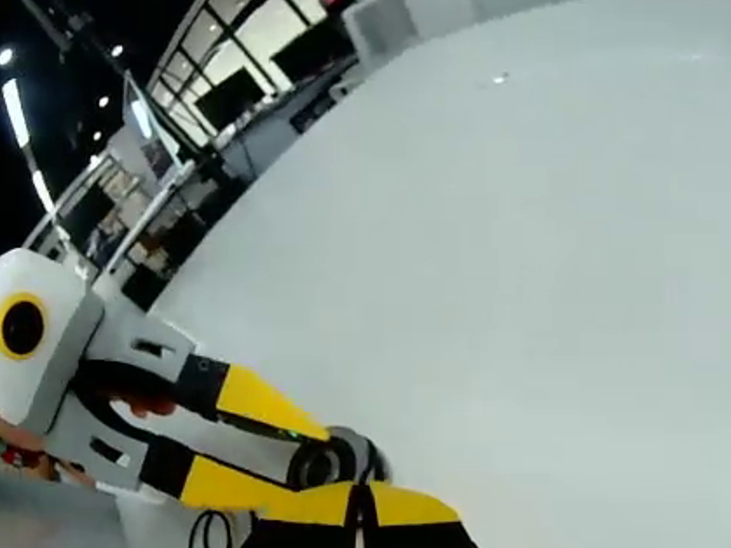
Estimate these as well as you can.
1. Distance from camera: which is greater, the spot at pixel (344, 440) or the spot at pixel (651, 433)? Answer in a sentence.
Looking at the spot at pixel (344, 440) and the spot at pixel (651, 433), the one further back is the spot at pixel (344, 440).
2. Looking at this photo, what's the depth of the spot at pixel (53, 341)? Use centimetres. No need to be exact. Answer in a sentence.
From where the picture was taken, the spot at pixel (53, 341) is about 11 centimetres away.
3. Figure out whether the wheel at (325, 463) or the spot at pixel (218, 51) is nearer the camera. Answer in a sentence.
Between the spot at pixel (218, 51) and the wheel at (325, 463), the one closer to the camera is the wheel at (325, 463).
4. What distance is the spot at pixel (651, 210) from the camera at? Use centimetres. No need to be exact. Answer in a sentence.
The spot at pixel (651, 210) has a depth from the camera of 14 centimetres.
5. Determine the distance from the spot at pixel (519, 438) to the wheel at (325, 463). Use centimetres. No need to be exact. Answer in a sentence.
The spot at pixel (519, 438) and the wheel at (325, 463) sit about 7 centimetres from each other.
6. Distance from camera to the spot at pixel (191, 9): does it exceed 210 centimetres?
yes
